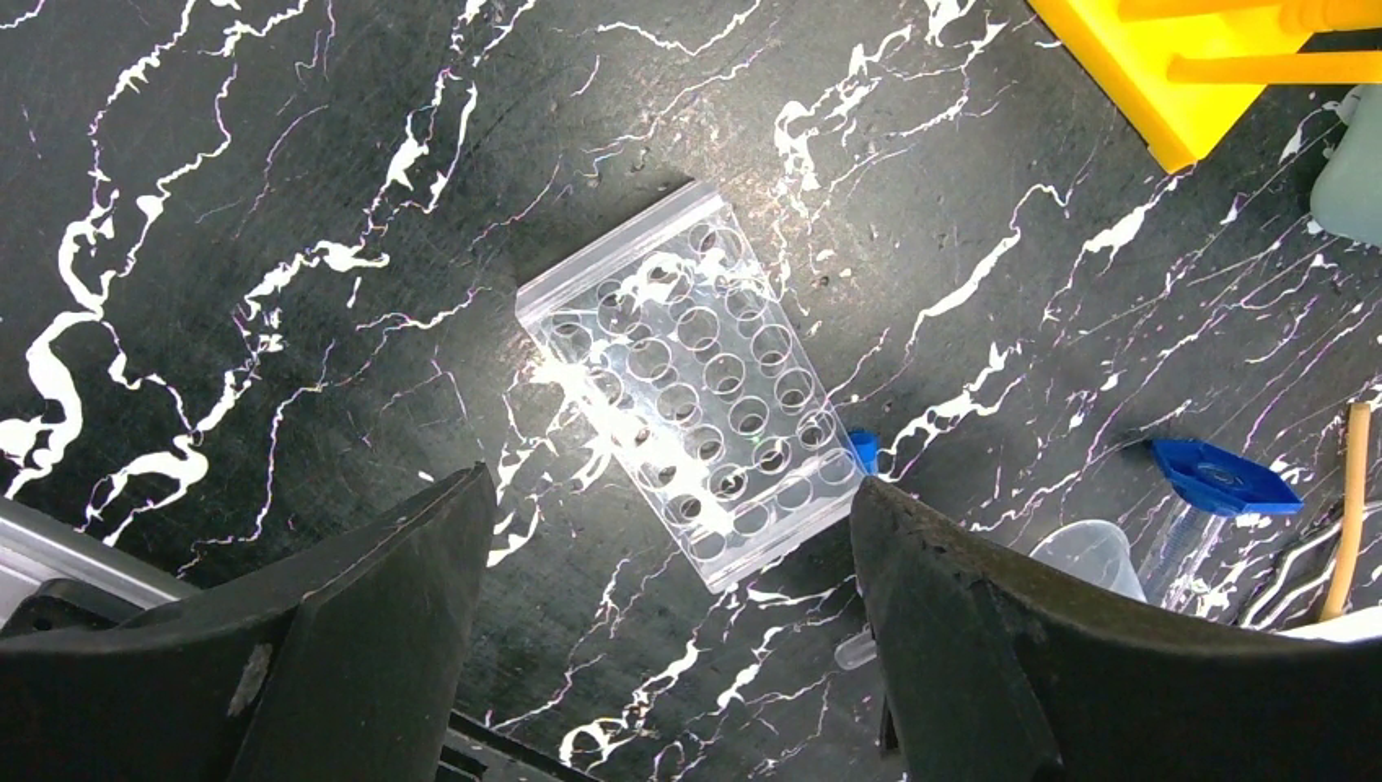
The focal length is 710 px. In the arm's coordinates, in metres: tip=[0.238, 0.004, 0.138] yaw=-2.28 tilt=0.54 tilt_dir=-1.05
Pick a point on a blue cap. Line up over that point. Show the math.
Blue cap: pixel (1226, 484)
Spot straight below the gripper: (607, 331)
Error right in the image ≈ 0.265 m
Error up in the image ≈ -0.073 m
Image right, in the arm's axes = (cos(yaw), sin(yaw)) = (cos(-2.28), sin(-2.28)) = (-0.651, -0.759)
Image up, in the arm's axes = (-sin(yaw), cos(yaw)) = (0.759, -0.651)
Move = error right * image right + error up * image up = 0.265 * (-0.651, -0.759) + (-0.073) * (0.759, -0.651) = (-0.228, -0.154) m
New position = tip + move = (0.238, 0.004) + (-0.228, -0.154) = (0.010, -0.150) m
Length of the move = sqrt((-0.228)^2 + (-0.154)^2) = 0.275 m
Lined up before the move (within 0.02 m)? 0.275 >= 0.02, so no
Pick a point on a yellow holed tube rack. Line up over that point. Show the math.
Yellow holed tube rack: pixel (1182, 57)
Spot straight below the gripper: (607, 331)
Error right in the image ≈ 0.203 m
Error up in the image ≈ 0.095 m
Image right, in the arm's axes = (cos(yaw), sin(yaw)) = (cos(-2.28), sin(-2.28)) = (-0.651, -0.759)
Image up, in the arm's axes = (-sin(yaw), cos(yaw)) = (0.759, -0.651)
Move = error right * image right + error up * image up = 0.203 * (-0.651, -0.759) + 0.095 * (0.759, -0.651) = (-0.060, -0.216) m
New position = tip + move = (0.238, 0.004) + (-0.060, -0.216) = (0.178, -0.212) m
Length of the move = sqrt((-0.060)^2 + (-0.216)^2) = 0.224 m
Lined up before the move (within 0.02 m)? 0.224 >= 0.02, so no
